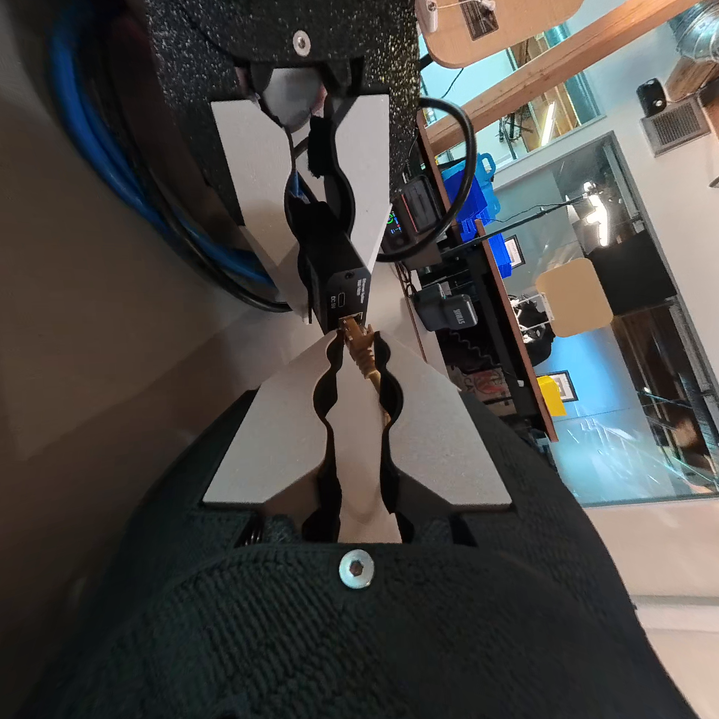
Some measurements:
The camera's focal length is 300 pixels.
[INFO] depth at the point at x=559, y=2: 44 cm
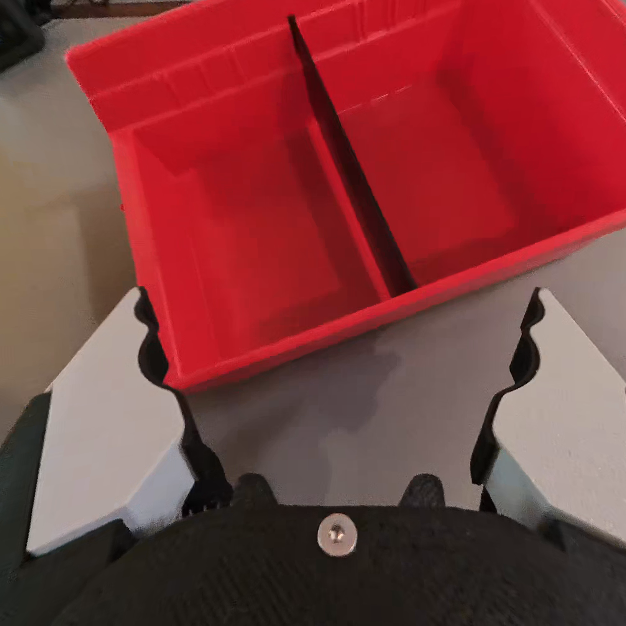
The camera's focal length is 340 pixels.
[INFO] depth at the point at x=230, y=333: 25 cm
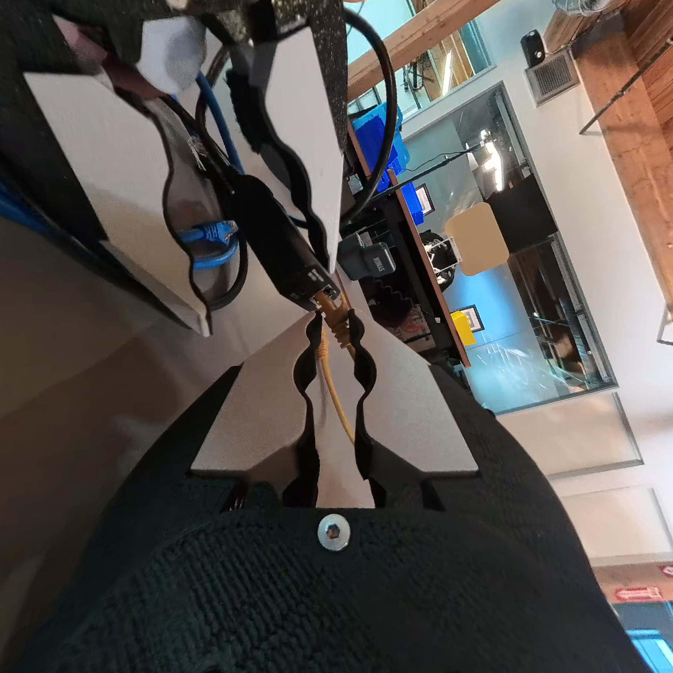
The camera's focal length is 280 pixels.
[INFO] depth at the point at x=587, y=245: 315 cm
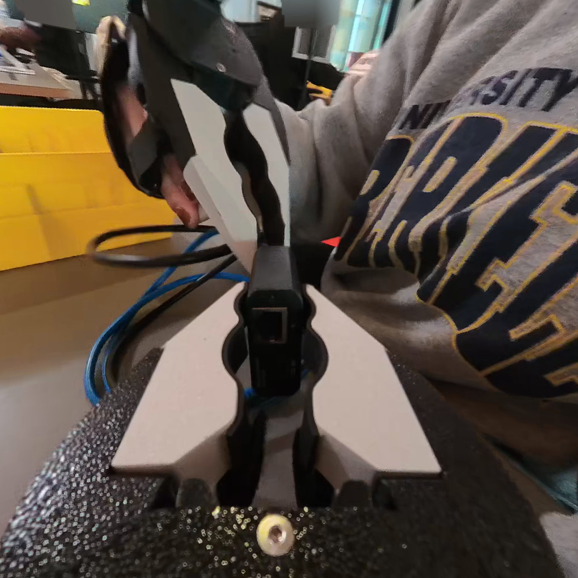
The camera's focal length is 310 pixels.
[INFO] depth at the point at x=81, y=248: 32 cm
